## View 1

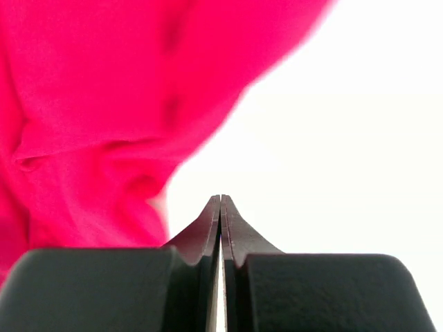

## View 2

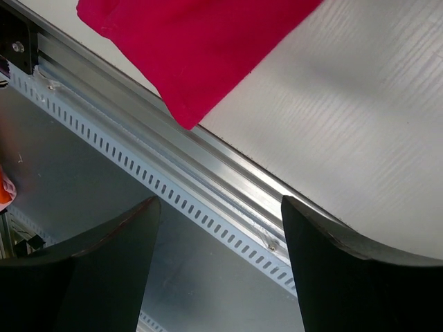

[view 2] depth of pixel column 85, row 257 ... 7.1 cm
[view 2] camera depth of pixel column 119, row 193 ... 40.1 cm
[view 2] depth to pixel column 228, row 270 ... 37.3 cm
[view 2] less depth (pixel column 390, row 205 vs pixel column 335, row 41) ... Pixel column 335, row 41
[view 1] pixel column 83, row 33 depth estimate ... 15.1 cm
